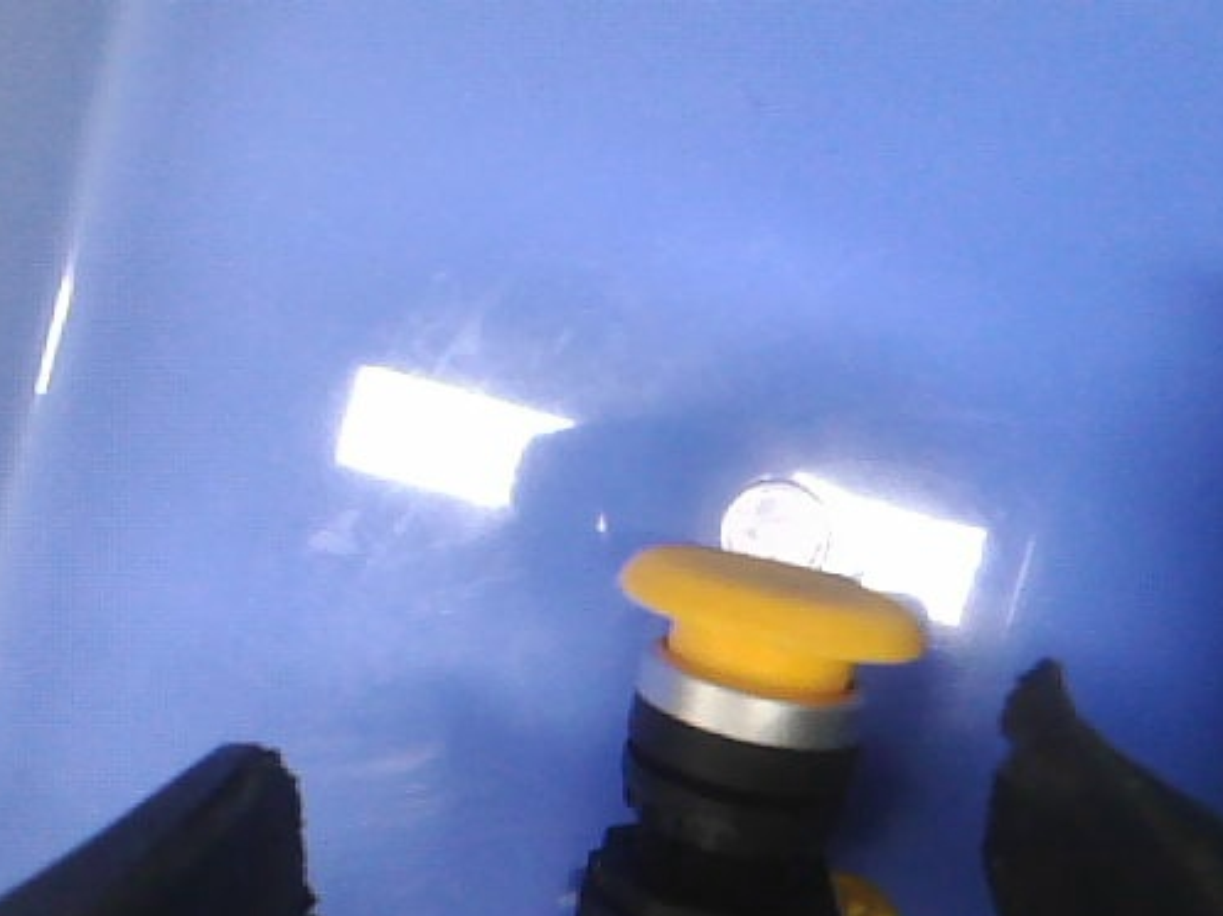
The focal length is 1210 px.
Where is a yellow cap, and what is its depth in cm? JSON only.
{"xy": [771, 629], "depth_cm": 13.6}
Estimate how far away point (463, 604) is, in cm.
17.2
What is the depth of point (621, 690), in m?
0.171
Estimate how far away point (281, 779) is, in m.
0.102
